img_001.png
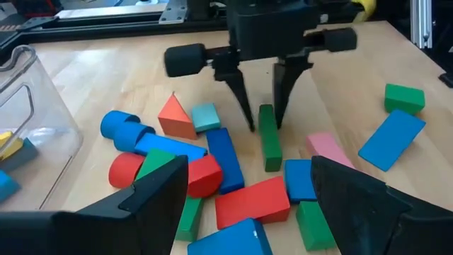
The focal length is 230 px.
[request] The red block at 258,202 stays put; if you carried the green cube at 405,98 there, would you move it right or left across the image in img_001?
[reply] left
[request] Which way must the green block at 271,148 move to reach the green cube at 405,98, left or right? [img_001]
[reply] right
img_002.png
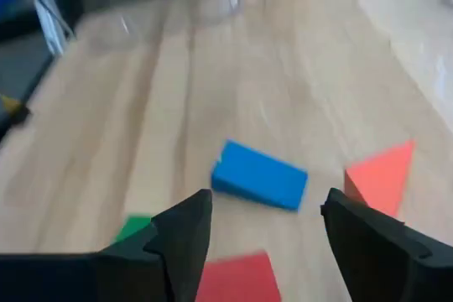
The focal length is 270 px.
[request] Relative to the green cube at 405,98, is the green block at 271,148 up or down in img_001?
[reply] down
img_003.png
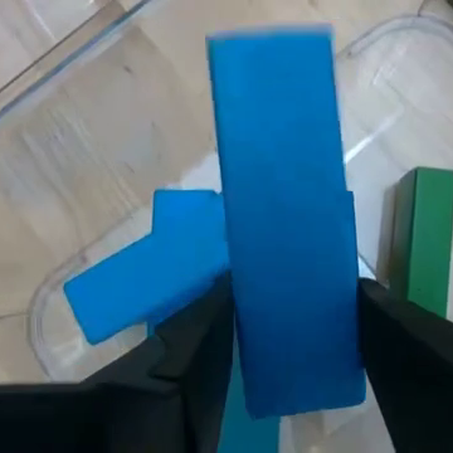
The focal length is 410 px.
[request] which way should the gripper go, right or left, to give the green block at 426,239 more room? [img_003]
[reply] left
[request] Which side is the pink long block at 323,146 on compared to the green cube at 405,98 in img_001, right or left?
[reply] left
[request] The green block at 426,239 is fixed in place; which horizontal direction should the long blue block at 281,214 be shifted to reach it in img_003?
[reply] right
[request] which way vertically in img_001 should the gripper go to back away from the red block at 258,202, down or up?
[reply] up
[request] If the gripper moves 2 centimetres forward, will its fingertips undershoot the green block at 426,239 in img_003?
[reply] yep
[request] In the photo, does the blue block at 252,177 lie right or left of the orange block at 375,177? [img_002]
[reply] left
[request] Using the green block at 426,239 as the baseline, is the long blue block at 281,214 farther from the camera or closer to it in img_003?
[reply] closer
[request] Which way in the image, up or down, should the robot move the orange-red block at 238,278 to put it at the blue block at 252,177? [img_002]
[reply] up
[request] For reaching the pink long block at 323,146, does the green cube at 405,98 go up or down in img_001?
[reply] down
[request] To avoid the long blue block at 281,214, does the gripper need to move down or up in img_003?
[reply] down
